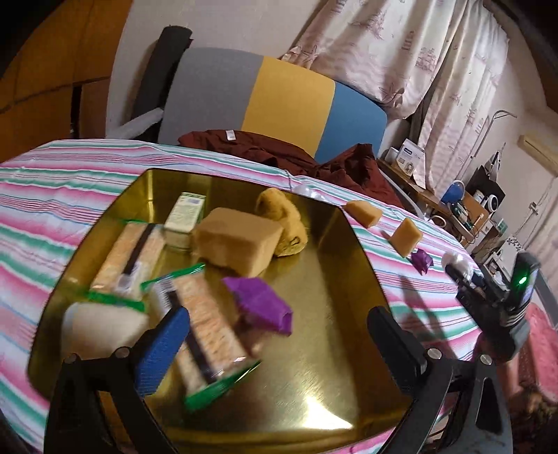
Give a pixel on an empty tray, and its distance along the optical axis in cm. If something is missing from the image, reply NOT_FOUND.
NOT_FOUND
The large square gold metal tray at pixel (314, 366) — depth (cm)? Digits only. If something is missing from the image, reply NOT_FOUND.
17.0
